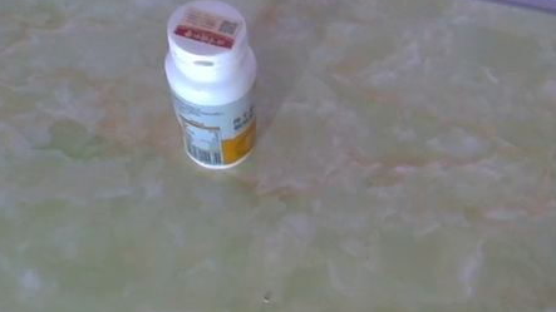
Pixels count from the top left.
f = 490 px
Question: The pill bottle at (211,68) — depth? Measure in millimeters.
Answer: Looks like 249 mm.

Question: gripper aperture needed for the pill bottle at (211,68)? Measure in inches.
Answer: I'd put it at 1.7 in.

